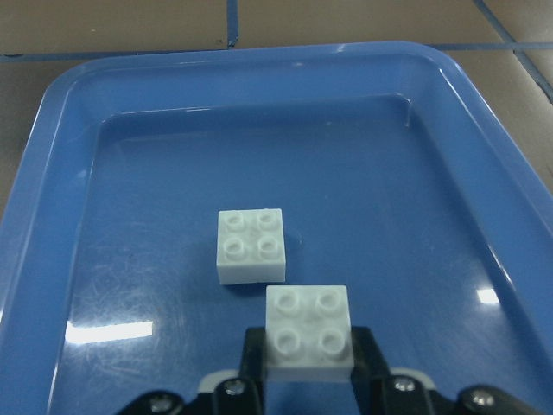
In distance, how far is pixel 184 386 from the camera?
0.170 m

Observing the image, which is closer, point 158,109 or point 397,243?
point 397,243

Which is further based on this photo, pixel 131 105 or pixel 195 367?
pixel 131 105

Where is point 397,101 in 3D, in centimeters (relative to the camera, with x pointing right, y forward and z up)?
(8.6, 29.1, 7.7)

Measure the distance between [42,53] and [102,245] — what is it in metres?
0.206

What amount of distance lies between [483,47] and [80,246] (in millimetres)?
344

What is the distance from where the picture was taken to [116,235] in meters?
0.216

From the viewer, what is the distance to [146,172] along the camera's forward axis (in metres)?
0.244

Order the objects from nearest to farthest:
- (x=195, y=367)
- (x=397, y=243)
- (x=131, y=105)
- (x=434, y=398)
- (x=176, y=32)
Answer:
1. (x=434, y=398)
2. (x=195, y=367)
3. (x=397, y=243)
4. (x=131, y=105)
5. (x=176, y=32)

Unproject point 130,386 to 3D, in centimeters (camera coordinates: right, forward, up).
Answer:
(-6.2, 16.9, -7.6)

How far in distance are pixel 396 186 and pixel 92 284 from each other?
0.576 ft

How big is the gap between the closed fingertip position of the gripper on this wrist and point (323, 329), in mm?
18

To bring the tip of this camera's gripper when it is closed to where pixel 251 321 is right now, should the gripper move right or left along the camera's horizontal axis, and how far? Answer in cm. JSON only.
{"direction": "left", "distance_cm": 2.5}

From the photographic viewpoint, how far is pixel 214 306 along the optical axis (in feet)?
0.629

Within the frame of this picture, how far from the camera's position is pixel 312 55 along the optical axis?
272 millimetres

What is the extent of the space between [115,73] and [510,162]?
242 mm

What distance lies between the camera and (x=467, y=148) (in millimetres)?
239

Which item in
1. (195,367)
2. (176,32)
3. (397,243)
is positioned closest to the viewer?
(195,367)

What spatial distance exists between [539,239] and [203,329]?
0.165 metres

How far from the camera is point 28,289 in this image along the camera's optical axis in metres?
0.175

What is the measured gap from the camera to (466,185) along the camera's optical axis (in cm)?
23.7

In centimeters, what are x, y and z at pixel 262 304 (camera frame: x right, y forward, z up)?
(-0.8, 19.3, -4.7)

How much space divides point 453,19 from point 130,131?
0.305 metres

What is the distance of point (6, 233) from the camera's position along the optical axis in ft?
0.597

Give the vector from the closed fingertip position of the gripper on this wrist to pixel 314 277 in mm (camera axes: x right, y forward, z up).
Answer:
(6, 43, 23)

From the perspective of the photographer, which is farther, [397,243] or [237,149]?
[237,149]

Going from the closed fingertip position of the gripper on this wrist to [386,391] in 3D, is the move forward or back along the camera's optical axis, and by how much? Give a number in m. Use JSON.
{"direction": "back", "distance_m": 0.048}
